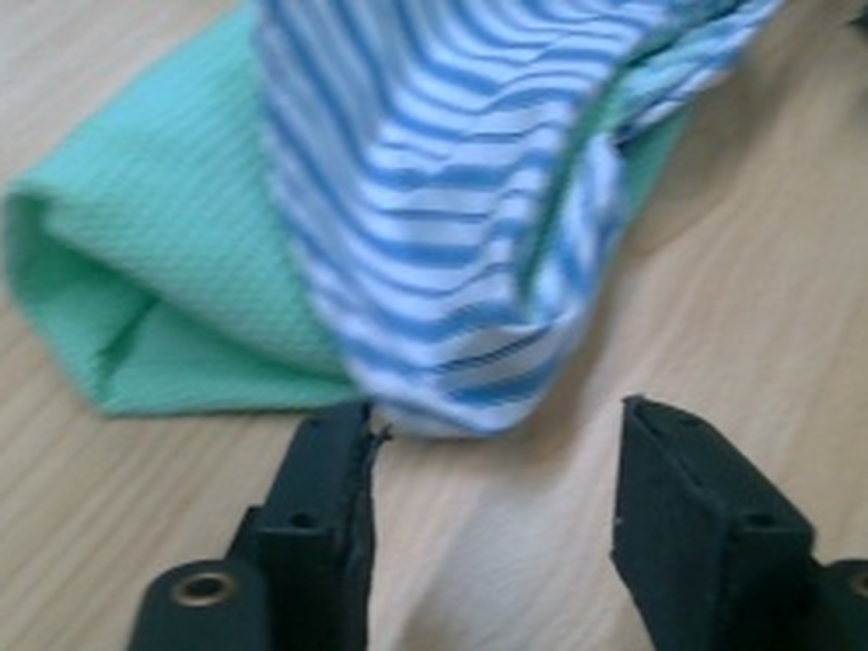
To turn away from the green towel at pixel column 152, row 274, should the wrist camera pan left or right?
Right.
Pushing the green towel at pixel column 152, row 274 rightward: does that bring it nearer the image centre?
Yes.
